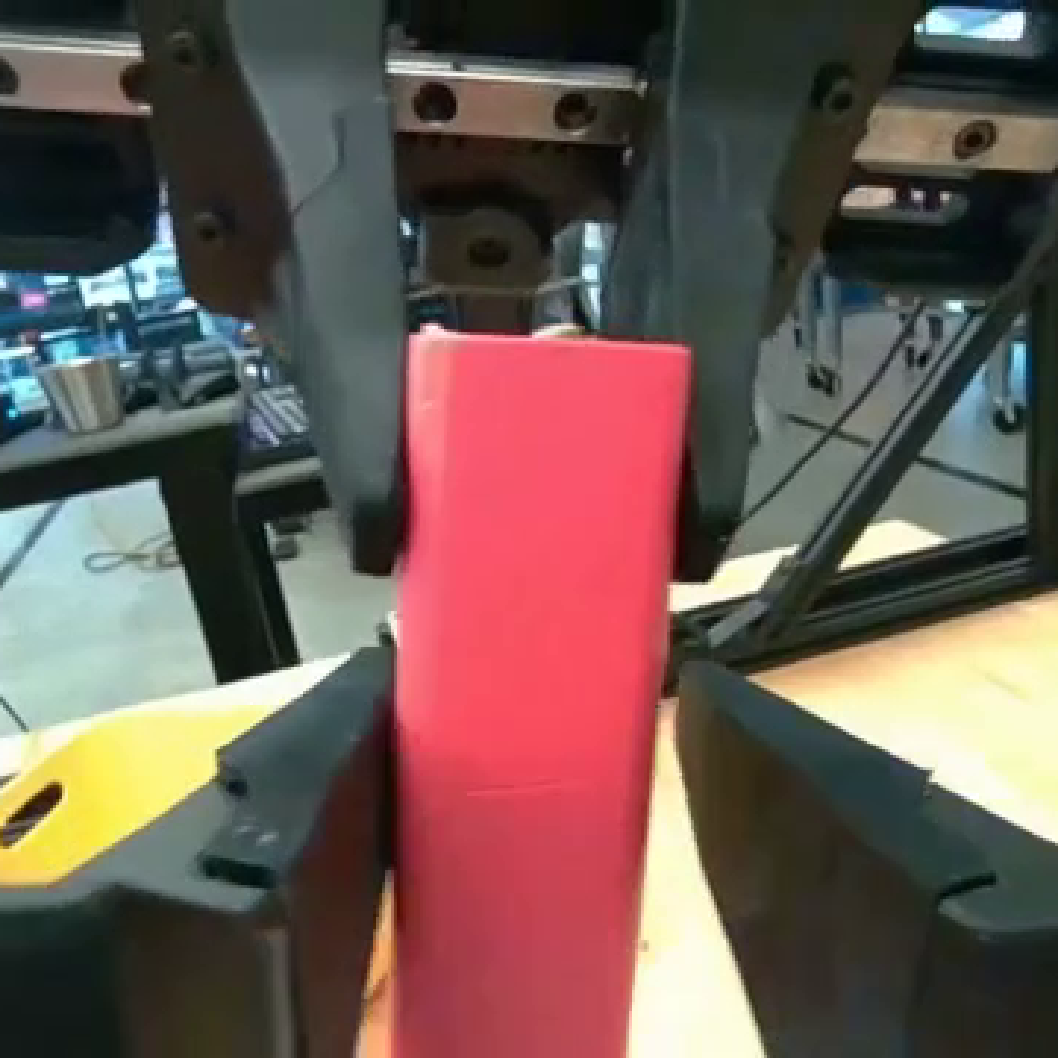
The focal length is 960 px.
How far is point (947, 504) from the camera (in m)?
2.95
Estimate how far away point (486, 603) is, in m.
0.09
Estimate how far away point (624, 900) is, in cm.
9.7
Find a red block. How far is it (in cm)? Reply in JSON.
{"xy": [542, 486], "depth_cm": 9.0}
